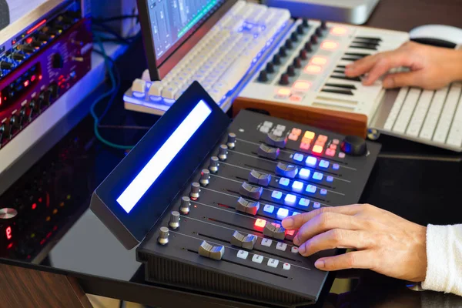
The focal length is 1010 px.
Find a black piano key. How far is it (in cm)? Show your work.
Position in the image: (338, 92)
Edge pixels: (321, 90), (353, 94)
Size in the image = √((353 − 321)² + (94 − 90)²) = 32 px
True size ≈ 6.0 cm
Depth = focal length × true size / size in the image = 1010 × 6.0 / 32 = 189.4 cm
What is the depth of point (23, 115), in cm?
167.1
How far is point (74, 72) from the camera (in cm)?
181.8
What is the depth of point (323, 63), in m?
1.963
